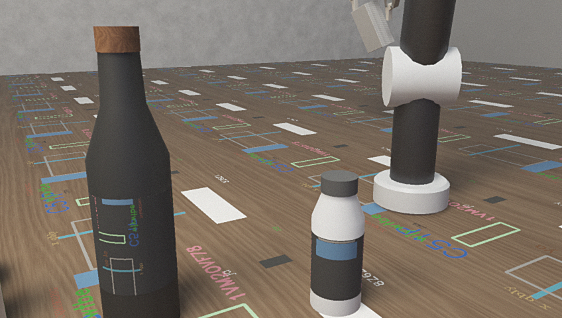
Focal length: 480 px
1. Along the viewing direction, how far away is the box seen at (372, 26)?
around 98cm
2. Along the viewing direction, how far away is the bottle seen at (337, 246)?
around 38cm
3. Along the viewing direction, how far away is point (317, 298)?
around 40cm
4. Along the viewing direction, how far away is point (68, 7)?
around 230cm
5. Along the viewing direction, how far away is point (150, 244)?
around 35cm
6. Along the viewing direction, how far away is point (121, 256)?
around 34cm
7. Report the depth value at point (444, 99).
around 58cm
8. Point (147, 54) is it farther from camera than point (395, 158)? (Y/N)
Y
